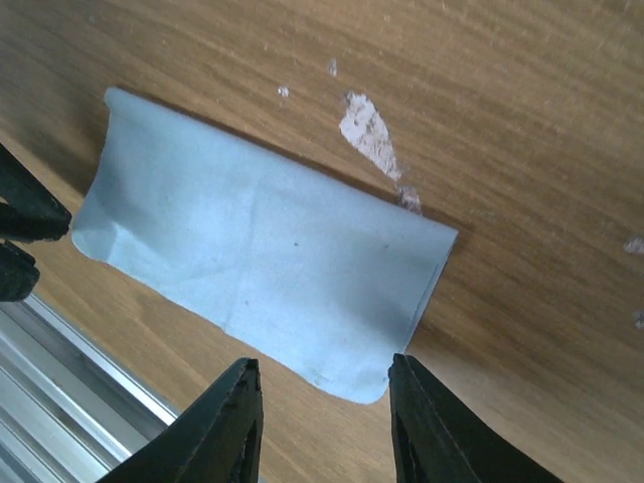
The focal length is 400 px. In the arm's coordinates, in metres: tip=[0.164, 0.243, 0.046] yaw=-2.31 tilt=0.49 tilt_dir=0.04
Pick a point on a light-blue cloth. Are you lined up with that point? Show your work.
Light-blue cloth: at (314, 271)
Where the gripper would land: (364, 330)
Gap right in the picture ~ -0.018 m
Gap up in the picture ~ 0.019 m
Picture right, in the arm's axes = (cos(yaw), sin(yaw)) = (cos(-2.31), sin(-2.31)) = (-0.674, -0.739)
Picture up, in the arm's axes = (-sin(yaw), cos(yaw)) = (0.739, -0.674)
Move = gap right * picture right + gap up * picture up = -0.018 * (-0.674, -0.739) + 0.019 * (0.739, -0.674) = (0.026, 0.000) m
Target = tip + move = (0.164, 0.243) + (0.026, 0.000) = (0.190, 0.243) m
Distance to move = sqrt(0.026**2 + 0.000**2) = 0.026 m
Lined up (within 0.02 m)? 0.026 >= 0.02, so no
